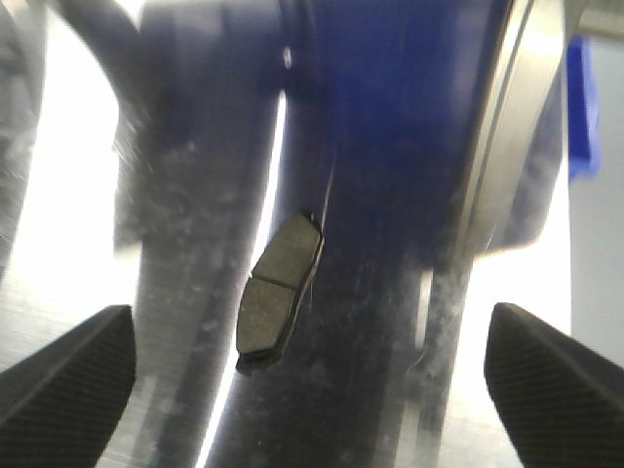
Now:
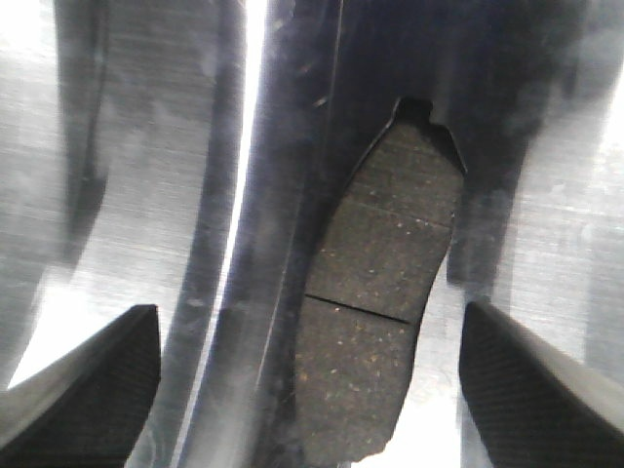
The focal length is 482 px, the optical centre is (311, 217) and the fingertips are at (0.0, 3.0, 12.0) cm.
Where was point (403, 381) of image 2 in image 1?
[287, 310]
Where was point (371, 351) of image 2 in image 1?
[275, 298]
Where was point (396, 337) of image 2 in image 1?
[287, 292]
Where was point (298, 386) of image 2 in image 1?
[240, 313]
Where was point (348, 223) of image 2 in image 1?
[273, 246]
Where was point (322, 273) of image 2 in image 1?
[259, 265]
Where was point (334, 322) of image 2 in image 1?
[261, 285]
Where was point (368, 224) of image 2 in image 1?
[281, 246]
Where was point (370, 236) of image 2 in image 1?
[281, 250]
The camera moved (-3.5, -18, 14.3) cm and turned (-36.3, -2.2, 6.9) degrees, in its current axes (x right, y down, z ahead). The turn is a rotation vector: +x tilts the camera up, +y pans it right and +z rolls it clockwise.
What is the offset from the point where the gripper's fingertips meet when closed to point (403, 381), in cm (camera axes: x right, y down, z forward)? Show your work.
Match in image 1: (287, 310)
Lens distortion: small
Corrected for the turn = (287, 310) rotated by (36.3, 2.2, -6.9) degrees = (297, -9)
Shift in y = -9 - 381 = -390 px
Pixels from centre = -9 - 217 = -226 px
Depth = (focal length × move down - pixels from centre × move ahead) / shift = (482 × (-18) - (-226) × 14.3) / (-390) = (-8676 - (-3231.8)) / (-390) = -5444.2 / (-390) = 14.0 cm
Right of the camera = (x - centre x) × depth / focal length = (403 - 311) × 14.0 / 482 = 2.7 cm
Down from the camera = (y - centre y) × depth / focal length = (381 - 217) × 14.0 / 482 = 4.8 cm
Offset = (right, down, depth) - fingertips = (2.7, 4.8, 14.0) - (0.0, 3.0, 12.0) = (2.7, 1.8, 2.0) cm
Between the fingers? no
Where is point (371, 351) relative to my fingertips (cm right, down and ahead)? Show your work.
Match in image 1: (275, 298)
Lens distortion: small
Corrected for the turn = (275, 298) rotated by (36.3, 2.2, -6.9) degrees = (282, -22)
Shift in y = -22 - 351 = -373 px
Pixels from centre = -22 - 217 = -239 px
Depth = (focal length × move down - pixels from centre × move ahead) / shift = (482 × (-18) - (-239) × 14.3) / (-373) = (-8676 - (-3417.7)) / (-373) = -5258.3 / (-373) = 14.1 cm
Right of the camera = (x - centre x) × depth / focal length = (371 - 311) × 14.1 / 482 = 1.8 cm
Down from the camera = (y - centre y) × depth / focal length = (351 - 217) × 14.1 / 482 = 3.9 cm
Offset = (right, down, depth) - fingertips = (1.8, 3.9, 14.1) - (0.0, 3.0, 12.0) = (1.8, 0.9, 2.1) cm
Between the fingers? no
